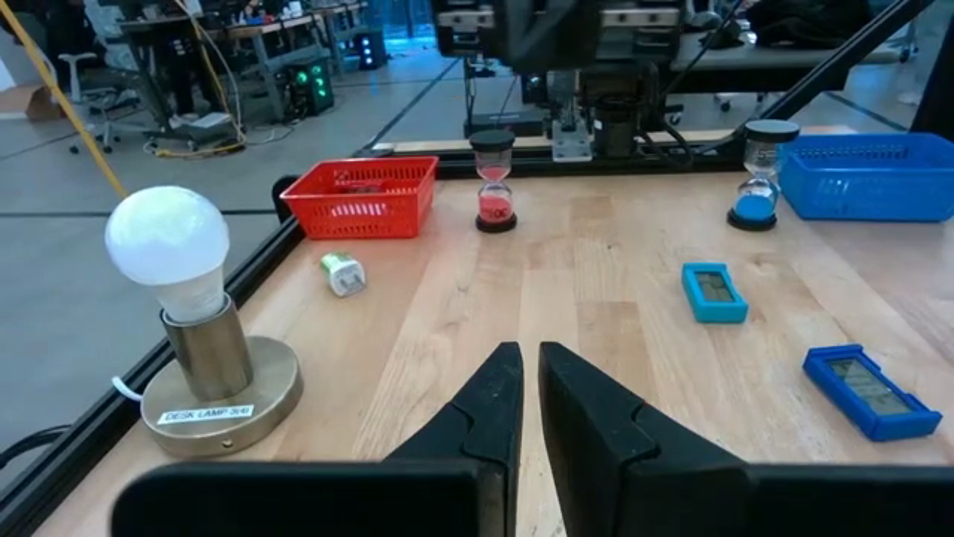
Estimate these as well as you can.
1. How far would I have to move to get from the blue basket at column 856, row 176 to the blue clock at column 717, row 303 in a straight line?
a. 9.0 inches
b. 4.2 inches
a
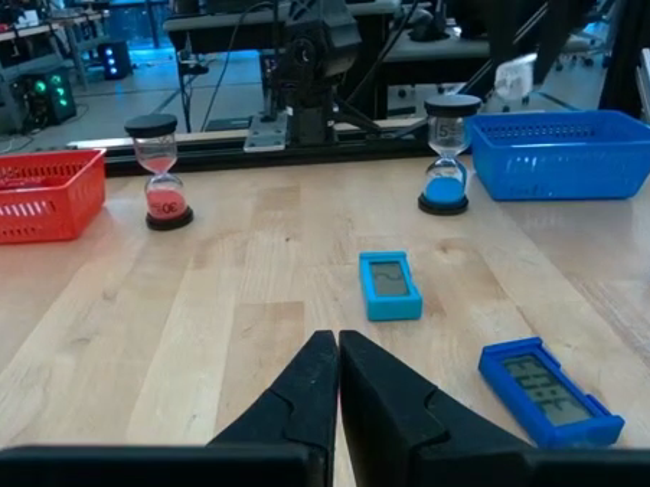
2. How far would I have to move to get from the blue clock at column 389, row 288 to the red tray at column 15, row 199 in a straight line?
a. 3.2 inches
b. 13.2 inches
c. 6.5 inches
b
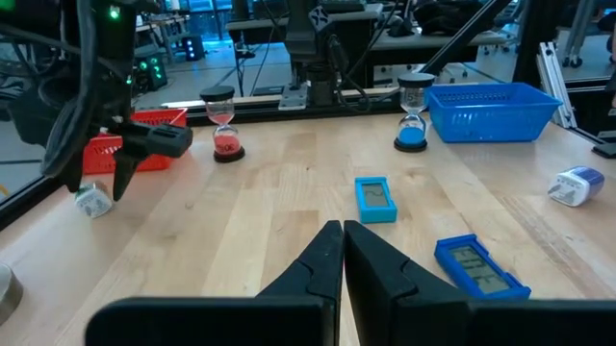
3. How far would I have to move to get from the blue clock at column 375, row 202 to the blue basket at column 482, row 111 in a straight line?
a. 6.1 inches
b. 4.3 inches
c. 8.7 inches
c
